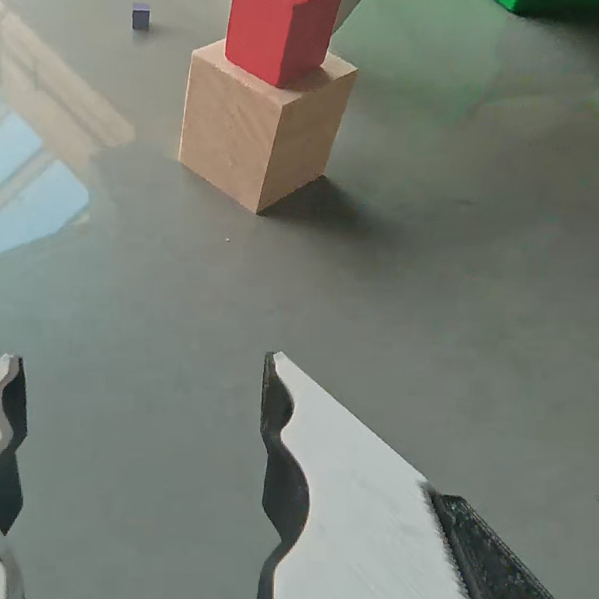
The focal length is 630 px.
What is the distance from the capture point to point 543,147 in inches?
15.68

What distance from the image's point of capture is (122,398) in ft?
0.685

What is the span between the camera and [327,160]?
1.073 ft

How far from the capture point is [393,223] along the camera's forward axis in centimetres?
31.9

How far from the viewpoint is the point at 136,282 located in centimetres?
25.1

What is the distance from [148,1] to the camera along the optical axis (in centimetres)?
42.8

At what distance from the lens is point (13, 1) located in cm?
39.2

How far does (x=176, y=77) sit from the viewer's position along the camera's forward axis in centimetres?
37.1

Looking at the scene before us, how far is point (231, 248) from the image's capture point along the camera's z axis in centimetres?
27.9
